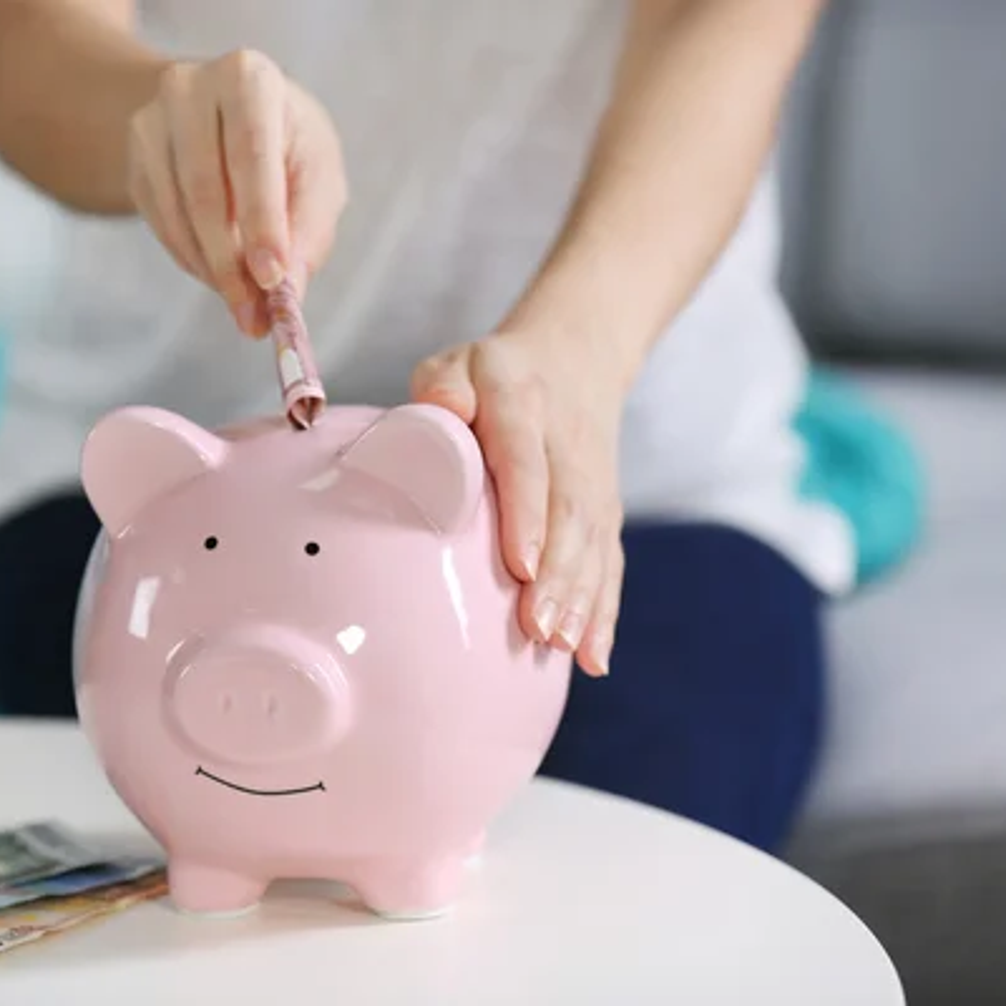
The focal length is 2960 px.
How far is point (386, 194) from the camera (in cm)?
150.2
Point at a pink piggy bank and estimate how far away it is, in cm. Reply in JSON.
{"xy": [308, 652], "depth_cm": 99.7}
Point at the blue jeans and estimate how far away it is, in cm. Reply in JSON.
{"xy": [614, 730], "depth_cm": 134.5}
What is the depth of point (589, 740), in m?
1.34
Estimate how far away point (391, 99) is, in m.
1.50
